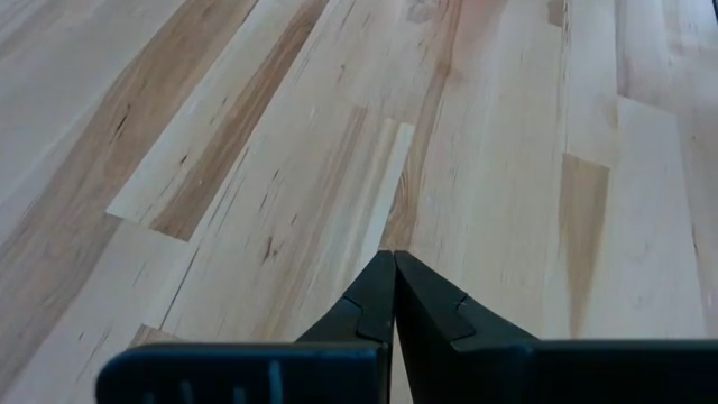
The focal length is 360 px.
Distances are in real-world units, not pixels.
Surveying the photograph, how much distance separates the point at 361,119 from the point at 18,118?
0.605ft

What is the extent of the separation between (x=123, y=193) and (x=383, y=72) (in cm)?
16.7

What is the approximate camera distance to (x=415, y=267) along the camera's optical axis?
3.61 inches

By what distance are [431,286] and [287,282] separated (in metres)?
0.107

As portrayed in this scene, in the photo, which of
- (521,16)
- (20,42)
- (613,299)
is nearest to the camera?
(613,299)

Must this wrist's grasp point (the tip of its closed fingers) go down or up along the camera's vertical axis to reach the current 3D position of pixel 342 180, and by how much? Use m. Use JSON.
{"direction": "up", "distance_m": 0.033}

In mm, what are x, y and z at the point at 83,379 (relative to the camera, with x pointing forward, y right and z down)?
(144, -112, 70)

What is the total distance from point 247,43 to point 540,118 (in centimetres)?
19.9

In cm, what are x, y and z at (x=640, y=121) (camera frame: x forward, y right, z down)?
(25.1, 19.5, -5.9)

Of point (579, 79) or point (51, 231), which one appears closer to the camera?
point (51, 231)

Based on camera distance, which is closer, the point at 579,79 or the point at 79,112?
the point at 79,112

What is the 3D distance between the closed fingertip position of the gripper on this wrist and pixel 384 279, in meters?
0.026

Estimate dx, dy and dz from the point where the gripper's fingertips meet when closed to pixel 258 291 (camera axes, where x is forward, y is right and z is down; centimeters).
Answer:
(5.9, -5.8, 2.1)

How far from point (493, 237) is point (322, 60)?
15.4 centimetres

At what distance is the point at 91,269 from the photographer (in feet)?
0.534

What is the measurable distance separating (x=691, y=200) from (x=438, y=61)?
0.184m

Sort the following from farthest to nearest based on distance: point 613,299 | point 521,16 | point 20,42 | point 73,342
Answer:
point 521,16 > point 20,42 > point 613,299 > point 73,342

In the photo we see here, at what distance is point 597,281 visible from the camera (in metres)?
0.193

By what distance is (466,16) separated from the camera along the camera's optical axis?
10.89 inches

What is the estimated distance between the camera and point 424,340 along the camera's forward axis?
7.2cm

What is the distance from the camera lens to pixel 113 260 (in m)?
0.166

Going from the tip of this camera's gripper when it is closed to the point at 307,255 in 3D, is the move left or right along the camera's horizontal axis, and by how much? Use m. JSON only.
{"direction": "left", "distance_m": 0.036}

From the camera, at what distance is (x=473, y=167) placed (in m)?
0.215

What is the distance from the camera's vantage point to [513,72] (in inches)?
10.07

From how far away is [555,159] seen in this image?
226mm

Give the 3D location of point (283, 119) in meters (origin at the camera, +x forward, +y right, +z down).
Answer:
(0.213, -0.046, -0.050)

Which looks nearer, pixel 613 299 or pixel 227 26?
pixel 613 299
